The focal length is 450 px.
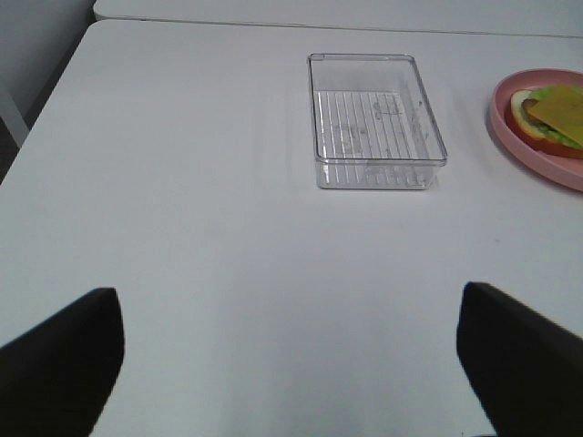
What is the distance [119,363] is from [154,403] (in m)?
0.248

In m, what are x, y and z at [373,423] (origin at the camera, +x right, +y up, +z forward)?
(0.062, -0.165, 0.331)

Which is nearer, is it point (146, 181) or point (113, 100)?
point (146, 181)

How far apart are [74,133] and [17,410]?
0.501 meters

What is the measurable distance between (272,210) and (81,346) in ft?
1.192

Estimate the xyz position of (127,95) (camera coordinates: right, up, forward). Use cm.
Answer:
(-20.5, 13.0, 57.1)

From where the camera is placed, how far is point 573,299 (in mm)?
407

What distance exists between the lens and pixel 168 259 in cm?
41.6

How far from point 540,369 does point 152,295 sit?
13.84 inches

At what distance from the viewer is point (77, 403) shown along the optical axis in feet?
0.319

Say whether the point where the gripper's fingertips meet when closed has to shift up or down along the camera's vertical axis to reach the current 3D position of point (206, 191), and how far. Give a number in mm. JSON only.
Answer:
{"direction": "up", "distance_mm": 39}

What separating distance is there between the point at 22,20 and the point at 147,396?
1.677 feet

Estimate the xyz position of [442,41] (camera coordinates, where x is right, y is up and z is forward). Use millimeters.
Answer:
(232, 239, 688)

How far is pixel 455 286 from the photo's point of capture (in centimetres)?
41.1

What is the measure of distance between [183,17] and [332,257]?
0.480 metres

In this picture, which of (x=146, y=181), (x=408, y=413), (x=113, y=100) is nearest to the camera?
(x=408, y=413)

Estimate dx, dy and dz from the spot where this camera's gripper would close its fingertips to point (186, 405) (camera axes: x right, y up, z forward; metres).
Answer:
(-0.076, -0.121, 0.214)

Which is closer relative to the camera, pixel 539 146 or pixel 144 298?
pixel 144 298

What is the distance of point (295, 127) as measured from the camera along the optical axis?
0.547 metres

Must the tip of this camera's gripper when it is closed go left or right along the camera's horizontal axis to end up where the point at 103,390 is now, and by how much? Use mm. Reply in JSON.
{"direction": "left", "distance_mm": 44}

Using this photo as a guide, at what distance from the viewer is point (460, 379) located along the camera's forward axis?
35.6 cm

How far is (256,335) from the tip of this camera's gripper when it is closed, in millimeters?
265

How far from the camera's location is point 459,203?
1.569 feet

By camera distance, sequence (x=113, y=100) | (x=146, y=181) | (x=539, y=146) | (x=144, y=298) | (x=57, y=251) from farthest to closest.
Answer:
(x=113, y=100)
(x=539, y=146)
(x=146, y=181)
(x=57, y=251)
(x=144, y=298)

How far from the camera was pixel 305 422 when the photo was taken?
0.330 m

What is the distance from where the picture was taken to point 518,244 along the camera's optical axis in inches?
17.52

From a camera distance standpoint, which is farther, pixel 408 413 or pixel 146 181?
pixel 146 181
